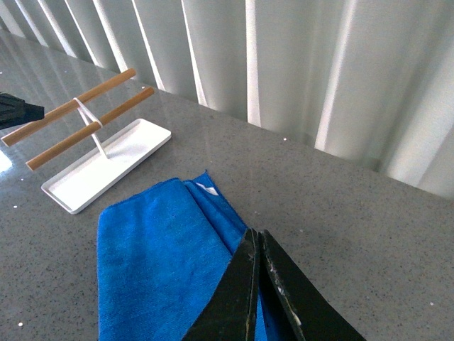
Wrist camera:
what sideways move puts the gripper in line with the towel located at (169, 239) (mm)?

95 mm left.

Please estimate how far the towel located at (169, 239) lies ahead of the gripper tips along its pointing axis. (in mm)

240 mm.

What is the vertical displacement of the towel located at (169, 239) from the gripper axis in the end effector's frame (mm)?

227 mm down.

